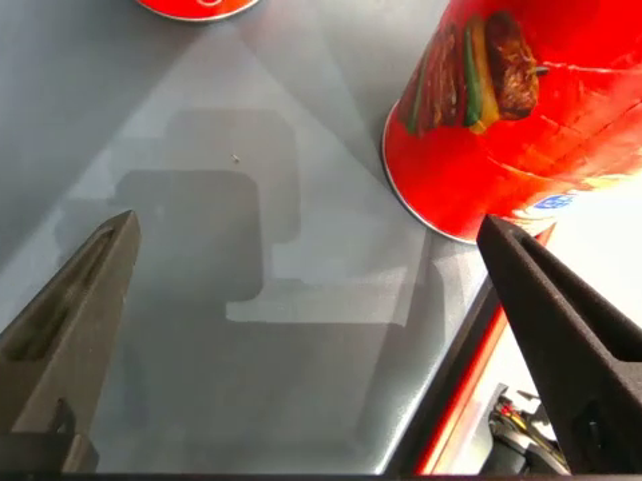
Who's farther from the camera here, point [233, 397] or point [364, 147]? Point [364, 147]
ok so point [197, 60] and point [430, 340], which one is further away from the camera in this shot Point [197, 60]
How much distance separates the camera from point [230, 424]? I need it in millimetres. 131 millimeters
distance from camera to point [214, 150]? I need it in millimetres. 160 millimeters
Along the viewing direction, how far away is point [589, 307]? I need it in millimetres. 99 millimeters
Estimate how far point [430, 340] lies from point [364, 147] in the physical scene. I need it in millimetres. 71 millimeters
Tell me how far it is between point [230, 424] and point [197, 60]. I need it in millimetres. 136 millimeters
